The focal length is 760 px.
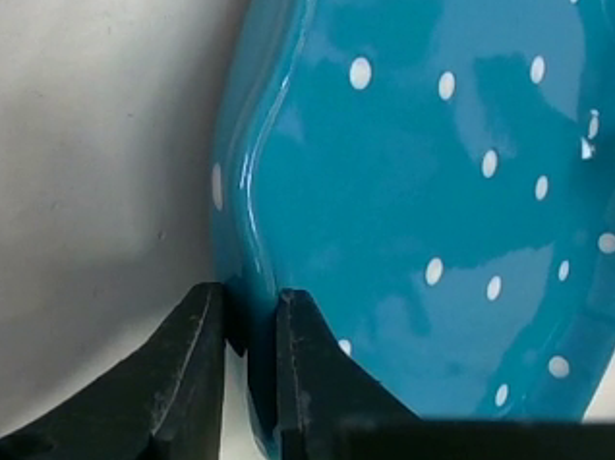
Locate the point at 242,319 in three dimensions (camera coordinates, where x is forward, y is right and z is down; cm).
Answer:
(13.7, -1.2, 1.6)

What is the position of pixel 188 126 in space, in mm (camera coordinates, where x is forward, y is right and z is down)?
(152, -24, -21)

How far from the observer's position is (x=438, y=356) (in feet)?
0.70

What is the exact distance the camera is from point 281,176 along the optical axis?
155mm

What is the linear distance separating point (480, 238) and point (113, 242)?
11.1 cm

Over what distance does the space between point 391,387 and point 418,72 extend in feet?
0.27

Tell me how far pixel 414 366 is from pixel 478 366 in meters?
0.03

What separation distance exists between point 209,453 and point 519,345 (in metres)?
0.16

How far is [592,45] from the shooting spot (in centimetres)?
23.6

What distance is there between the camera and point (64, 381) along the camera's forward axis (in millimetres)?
148

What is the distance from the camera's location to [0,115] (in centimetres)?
12.4

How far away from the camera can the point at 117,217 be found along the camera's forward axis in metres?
0.15

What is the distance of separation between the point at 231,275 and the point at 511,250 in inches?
4.72

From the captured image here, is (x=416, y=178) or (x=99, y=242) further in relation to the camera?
(x=416, y=178)

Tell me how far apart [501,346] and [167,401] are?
171mm

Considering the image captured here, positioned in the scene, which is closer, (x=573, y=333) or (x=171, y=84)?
(x=171, y=84)

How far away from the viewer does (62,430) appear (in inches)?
3.05

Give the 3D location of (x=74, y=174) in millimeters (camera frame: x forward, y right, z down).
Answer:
(137, -43, -10)

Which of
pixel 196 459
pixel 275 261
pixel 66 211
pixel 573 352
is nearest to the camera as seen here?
pixel 196 459

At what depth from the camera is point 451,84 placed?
0.624 ft

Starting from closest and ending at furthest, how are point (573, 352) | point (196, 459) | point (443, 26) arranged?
point (196, 459) → point (443, 26) → point (573, 352)

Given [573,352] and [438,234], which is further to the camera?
[573,352]

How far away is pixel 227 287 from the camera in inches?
5.55
